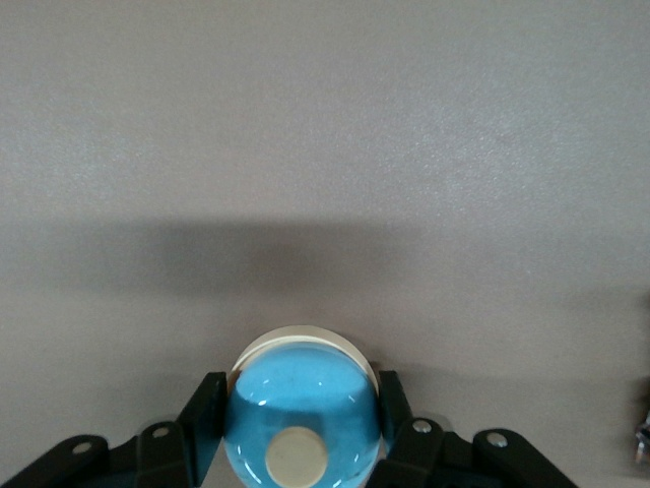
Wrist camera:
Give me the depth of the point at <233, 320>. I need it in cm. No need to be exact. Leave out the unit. 16
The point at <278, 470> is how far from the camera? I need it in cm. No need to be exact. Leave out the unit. 12
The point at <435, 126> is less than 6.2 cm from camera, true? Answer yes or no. no
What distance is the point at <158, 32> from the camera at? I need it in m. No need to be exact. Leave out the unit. 0.15
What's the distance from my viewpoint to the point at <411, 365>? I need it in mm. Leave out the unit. 156
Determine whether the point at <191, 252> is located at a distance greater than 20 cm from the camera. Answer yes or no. no
